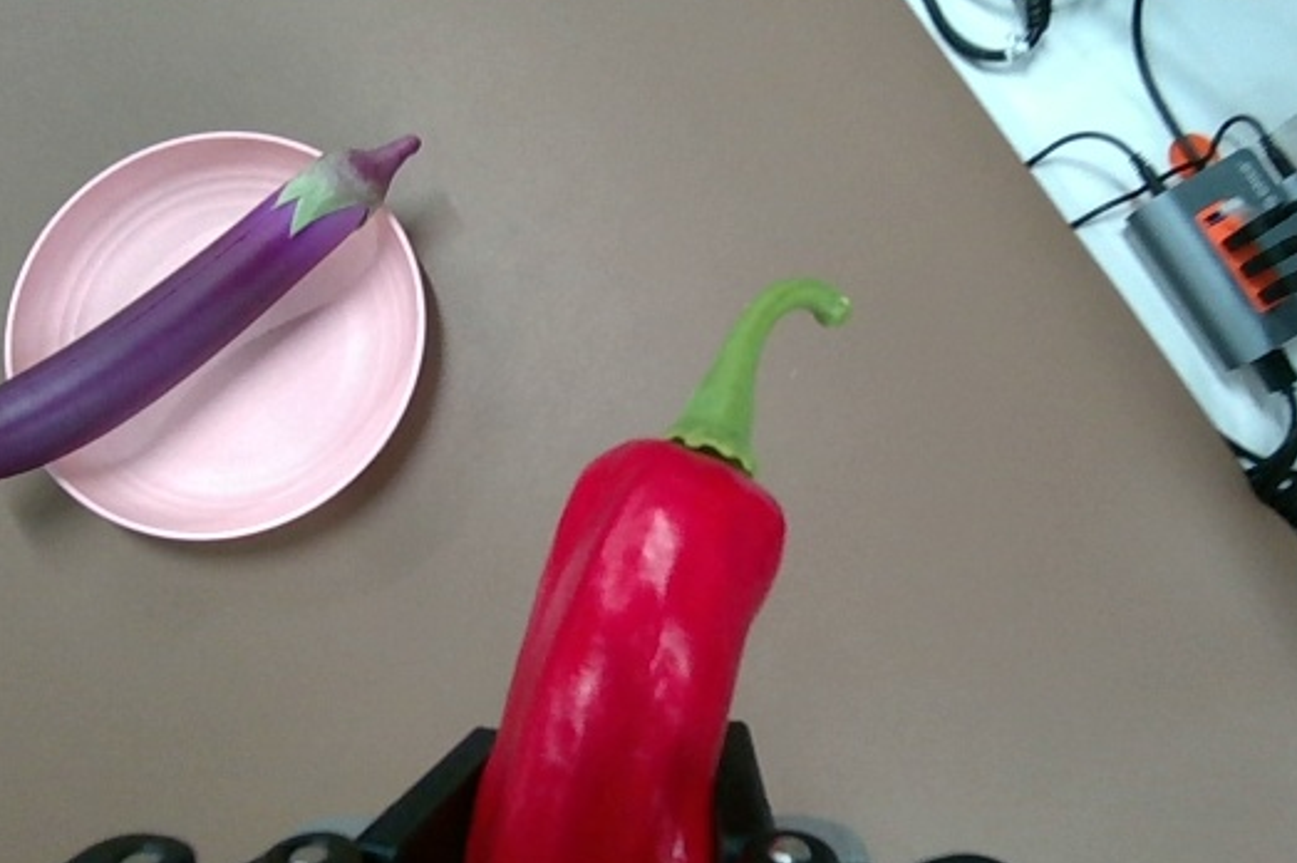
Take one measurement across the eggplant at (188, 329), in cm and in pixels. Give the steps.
Real span: about 3.8 cm
Edges: (156, 284), (209, 359)
Span in the image = sqrt((209 - 156)^2 + (359 - 284)^2) = 92 px
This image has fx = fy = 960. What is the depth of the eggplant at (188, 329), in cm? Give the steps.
Depth = focal length * real span / span in the image = 960 * 3.8 / 92 = 39.7 cm
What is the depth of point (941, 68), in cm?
49.9
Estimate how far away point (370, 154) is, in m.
0.43
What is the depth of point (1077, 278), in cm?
48.3
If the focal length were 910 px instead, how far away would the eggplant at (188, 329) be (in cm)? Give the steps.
Depth = focal length * real span / span in the image = 910 * 3.8 / 92 = 37.6 cm
